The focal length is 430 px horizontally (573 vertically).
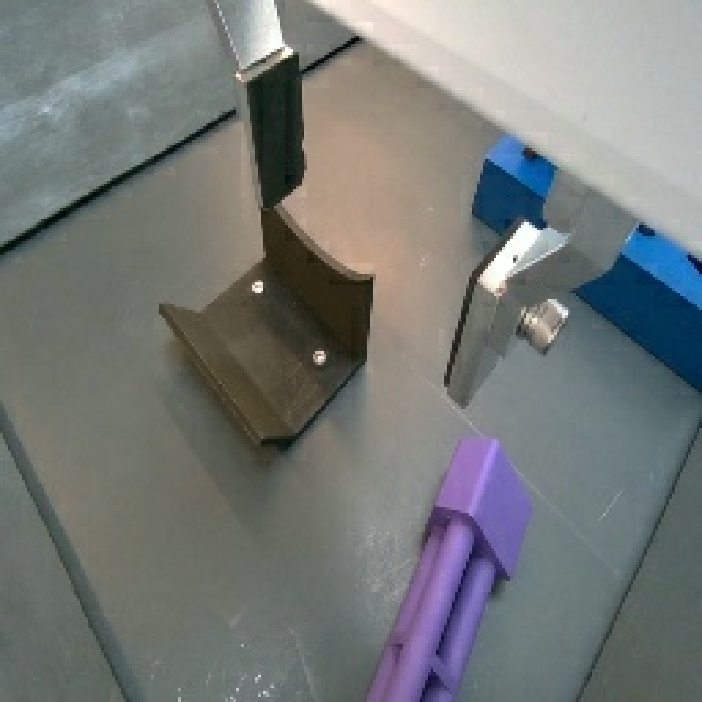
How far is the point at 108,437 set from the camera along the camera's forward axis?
309 mm

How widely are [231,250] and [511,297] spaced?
12.86 inches

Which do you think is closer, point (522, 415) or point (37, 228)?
point (522, 415)

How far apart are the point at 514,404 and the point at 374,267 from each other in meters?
0.149

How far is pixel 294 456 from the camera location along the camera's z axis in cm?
30.6

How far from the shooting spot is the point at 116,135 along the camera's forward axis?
42.7 cm

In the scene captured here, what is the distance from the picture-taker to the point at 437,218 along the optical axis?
42.4 cm

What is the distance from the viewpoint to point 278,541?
0.279 metres

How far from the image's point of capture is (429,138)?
0.484m

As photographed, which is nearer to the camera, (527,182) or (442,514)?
(442,514)

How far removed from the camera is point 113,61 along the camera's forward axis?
0.427 meters

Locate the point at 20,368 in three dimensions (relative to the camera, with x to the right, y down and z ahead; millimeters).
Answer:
(-253, 11, 333)

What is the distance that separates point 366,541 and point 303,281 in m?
0.159

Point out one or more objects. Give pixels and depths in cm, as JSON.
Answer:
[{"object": "dark fixture", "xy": [275, 344], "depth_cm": 34.1}]

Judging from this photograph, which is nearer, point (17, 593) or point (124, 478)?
point (17, 593)

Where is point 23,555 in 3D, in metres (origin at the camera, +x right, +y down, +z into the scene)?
(-0.189, 0.091, 0.250)

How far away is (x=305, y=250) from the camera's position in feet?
1.056

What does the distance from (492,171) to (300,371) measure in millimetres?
224
